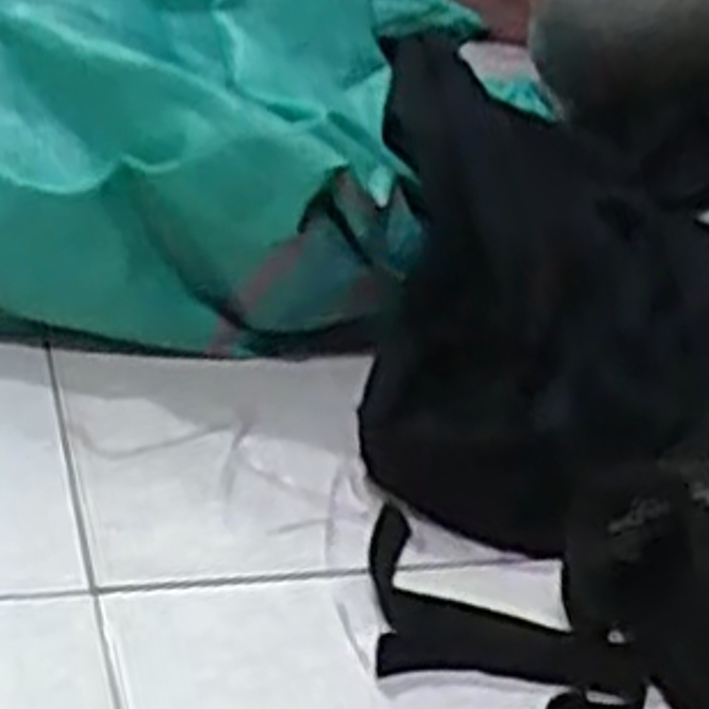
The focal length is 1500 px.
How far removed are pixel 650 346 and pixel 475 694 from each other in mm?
308

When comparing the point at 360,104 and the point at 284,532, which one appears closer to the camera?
the point at 284,532

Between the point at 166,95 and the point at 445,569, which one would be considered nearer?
the point at 445,569

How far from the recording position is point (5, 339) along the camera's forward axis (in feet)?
3.084

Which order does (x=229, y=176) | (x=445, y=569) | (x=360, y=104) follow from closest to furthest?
(x=445, y=569) → (x=229, y=176) → (x=360, y=104)

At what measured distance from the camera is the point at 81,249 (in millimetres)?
895

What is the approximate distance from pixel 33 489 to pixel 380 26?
48.3cm

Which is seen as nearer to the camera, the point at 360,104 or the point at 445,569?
the point at 445,569

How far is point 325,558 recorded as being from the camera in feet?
2.554

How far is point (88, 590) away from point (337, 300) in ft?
0.892

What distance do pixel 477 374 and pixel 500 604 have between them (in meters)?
0.156

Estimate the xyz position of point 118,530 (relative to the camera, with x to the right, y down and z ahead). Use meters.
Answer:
(-0.123, 0.092, 0.774)

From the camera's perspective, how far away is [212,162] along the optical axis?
0.852m

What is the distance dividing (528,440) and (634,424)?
0.256 feet

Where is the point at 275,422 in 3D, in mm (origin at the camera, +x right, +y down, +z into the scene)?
(-47, 40, 887)

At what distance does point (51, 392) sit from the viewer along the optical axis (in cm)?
91.0

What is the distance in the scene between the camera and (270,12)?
1.089 meters

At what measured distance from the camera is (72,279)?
907 mm

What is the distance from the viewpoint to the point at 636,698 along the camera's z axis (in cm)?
67.9

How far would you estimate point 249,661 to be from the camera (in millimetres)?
701

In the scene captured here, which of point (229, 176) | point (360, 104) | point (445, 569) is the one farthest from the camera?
point (360, 104)

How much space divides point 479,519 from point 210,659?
18.2 centimetres

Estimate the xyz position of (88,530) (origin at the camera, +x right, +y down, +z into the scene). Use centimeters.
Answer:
(-13.8, 9.1, 76.6)
